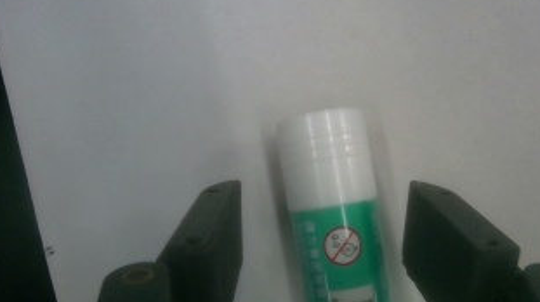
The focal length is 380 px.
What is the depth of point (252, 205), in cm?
12.5
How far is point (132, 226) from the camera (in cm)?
12.5
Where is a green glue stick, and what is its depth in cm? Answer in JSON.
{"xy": [323, 144], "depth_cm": 10.0}
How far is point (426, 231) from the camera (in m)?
0.09
